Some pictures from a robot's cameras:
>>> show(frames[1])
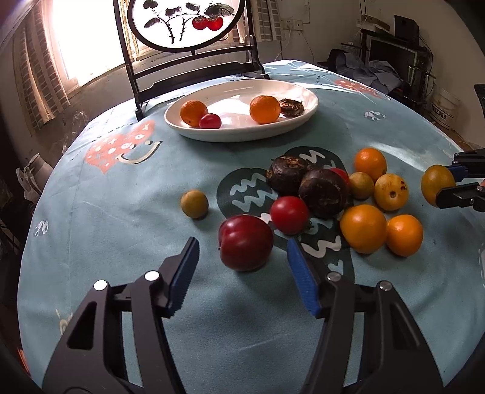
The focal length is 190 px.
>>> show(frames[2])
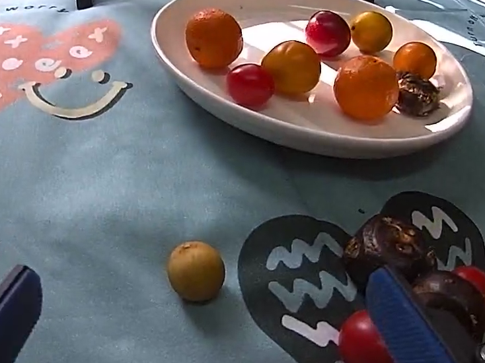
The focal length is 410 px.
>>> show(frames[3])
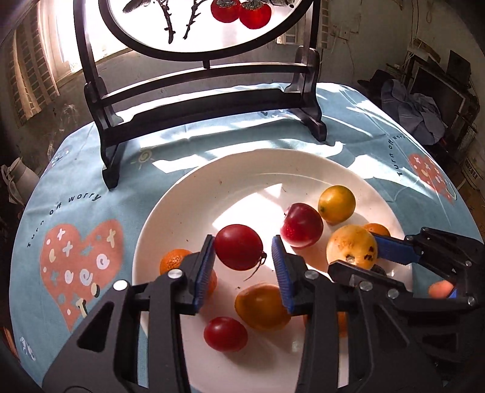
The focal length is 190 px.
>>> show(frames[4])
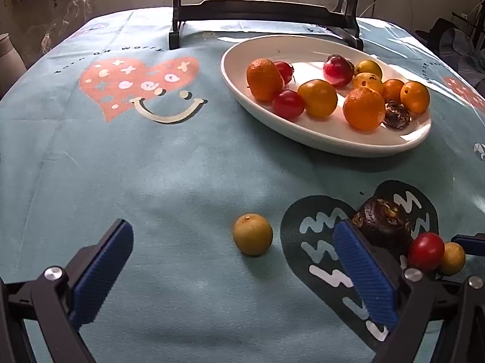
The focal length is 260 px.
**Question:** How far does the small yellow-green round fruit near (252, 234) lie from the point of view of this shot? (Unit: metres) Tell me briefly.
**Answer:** 0.146m, roughly.

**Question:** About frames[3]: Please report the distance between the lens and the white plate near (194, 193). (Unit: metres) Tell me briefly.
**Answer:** 0.190m from the camera.

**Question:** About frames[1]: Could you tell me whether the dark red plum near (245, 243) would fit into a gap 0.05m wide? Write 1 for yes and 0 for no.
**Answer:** 1

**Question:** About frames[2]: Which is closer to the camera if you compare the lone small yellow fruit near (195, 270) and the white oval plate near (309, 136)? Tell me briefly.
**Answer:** Going with the lone small yellow fruit.

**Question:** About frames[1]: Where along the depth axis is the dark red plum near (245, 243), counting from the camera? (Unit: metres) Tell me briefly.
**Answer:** 0.110m.

